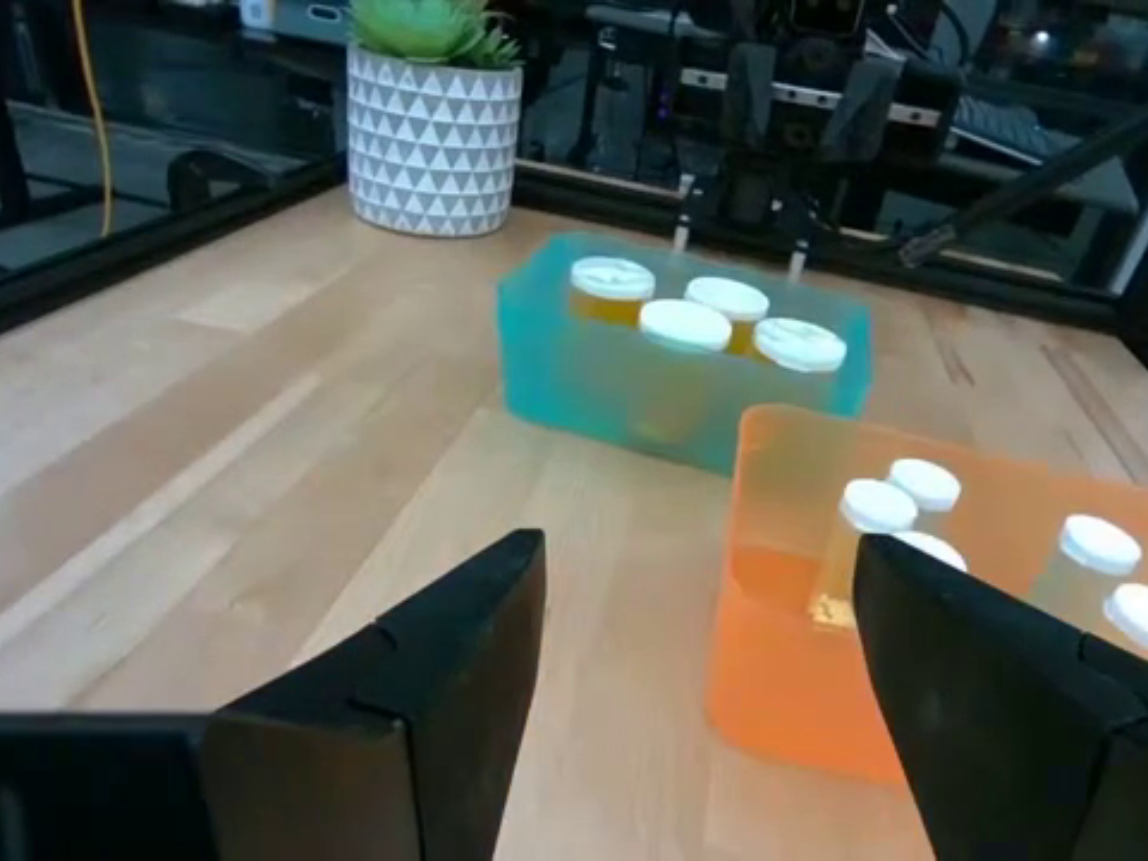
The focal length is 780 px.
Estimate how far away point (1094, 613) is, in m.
0.28
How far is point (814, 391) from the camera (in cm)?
34.9
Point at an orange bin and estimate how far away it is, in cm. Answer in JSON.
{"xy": [788, 689], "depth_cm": 23.2}
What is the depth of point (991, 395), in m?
0.54
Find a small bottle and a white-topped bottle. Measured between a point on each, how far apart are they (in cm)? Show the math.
Small bottle: at (608, 278), depth ≈ 40.4 cm
White-topped bottle: at (921, 477), depth ≈ 29.2 cm
Gap in the image plane ≈ 15.6 cm
Depth gap = 40.4 - 29.2 = 11.2 cm
Distance = √(gap in the image plane² + depth gap²) = √(15.6² + 11.2²) = 19.2 cm
